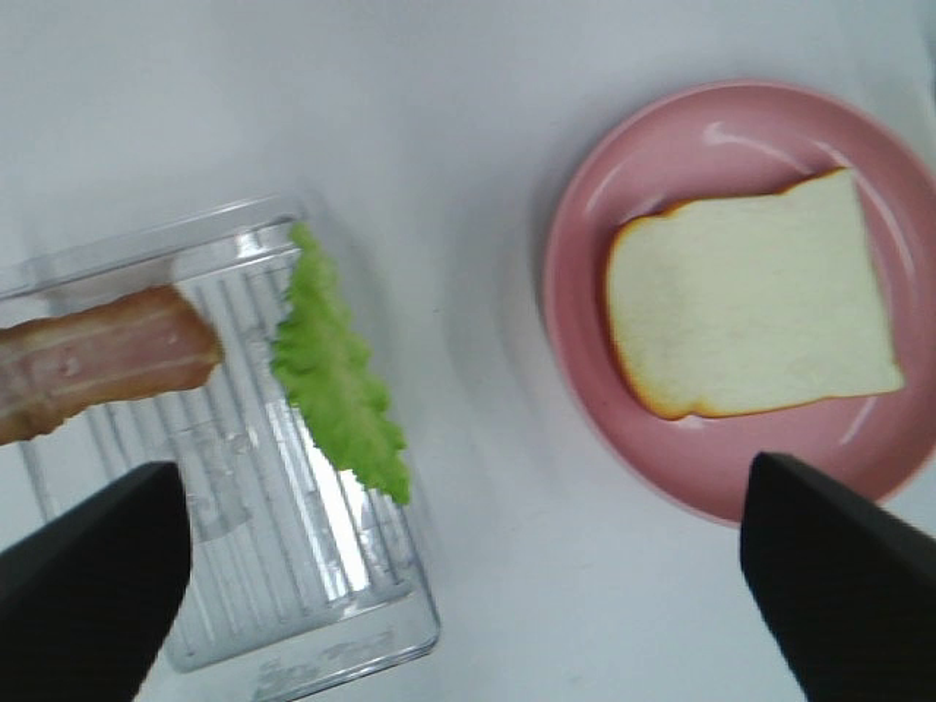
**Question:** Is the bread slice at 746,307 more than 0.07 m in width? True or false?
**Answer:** True

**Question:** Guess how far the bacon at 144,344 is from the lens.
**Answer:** I'd say 0.331 m.

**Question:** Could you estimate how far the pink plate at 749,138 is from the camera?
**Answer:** Around 0.359 m.

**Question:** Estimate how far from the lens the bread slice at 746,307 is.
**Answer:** The camera is 0.332 m from the bread slice at 746,307.

